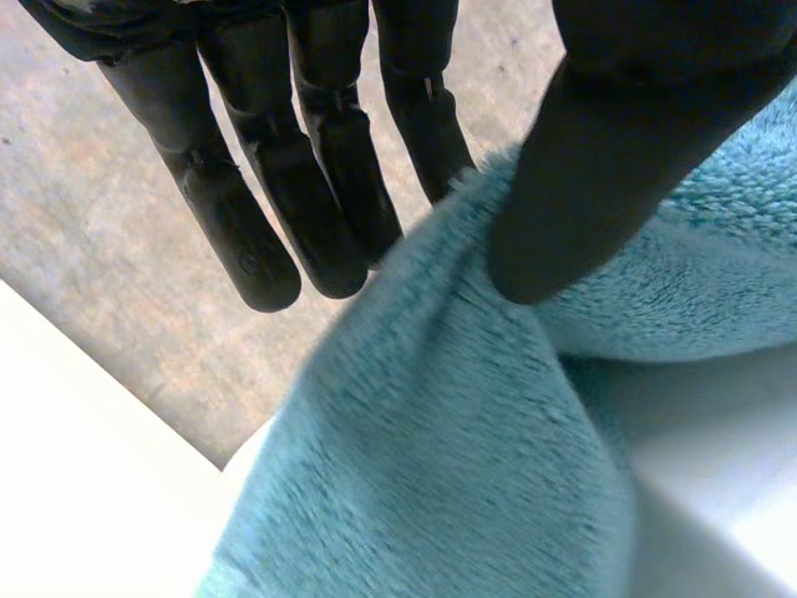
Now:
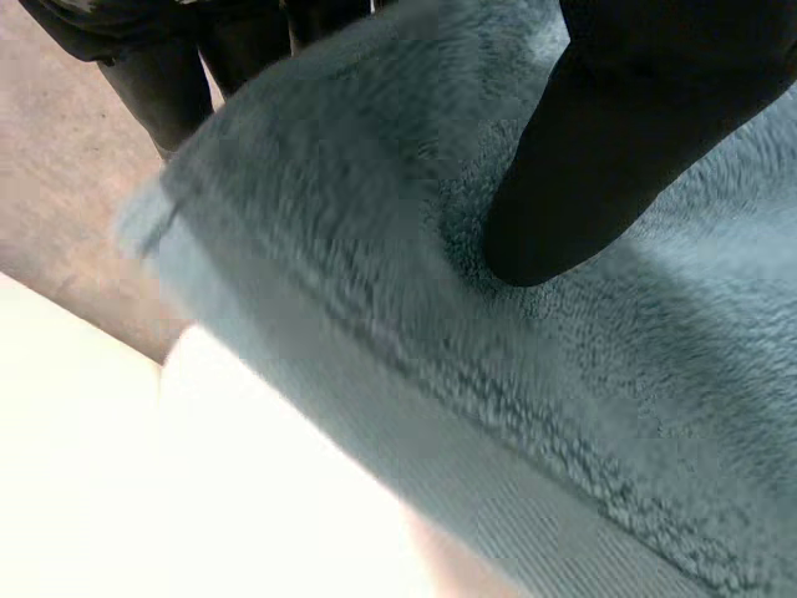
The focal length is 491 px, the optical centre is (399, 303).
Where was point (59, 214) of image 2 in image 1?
[162, 332]
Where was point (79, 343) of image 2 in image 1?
[154, 442]
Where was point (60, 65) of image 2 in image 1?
[185, 221]
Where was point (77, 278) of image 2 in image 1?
[167, 386]
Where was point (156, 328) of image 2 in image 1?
[221, 436]
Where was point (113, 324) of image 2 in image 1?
[188, 429]
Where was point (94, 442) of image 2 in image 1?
[139, 535]
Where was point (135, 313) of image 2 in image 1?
[207, 421]
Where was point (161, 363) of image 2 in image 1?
[221, 470]
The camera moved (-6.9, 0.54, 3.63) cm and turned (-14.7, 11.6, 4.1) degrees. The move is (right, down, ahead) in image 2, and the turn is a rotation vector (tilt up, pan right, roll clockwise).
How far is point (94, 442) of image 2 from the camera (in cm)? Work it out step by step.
Same point in image 1: (139, 535)
Lens distortion: small
With the camera's turn undone = (139, 535) rotated by (14.7, -11.6, -4.1) degrees = (42, 436)
Disparity in x = 42 - 94 = -52 px
Pixels from centre = 42 - 399 = -357 px
Depth = (focal length · move right - pixels from centre · move ahead) / disparity = (491 · (-6.9) - (-357) · 3.63) / (-52) = (-3387.9 - (-1295.91)) / (-52) = -2091.99 / (-52) = 40.2 cm
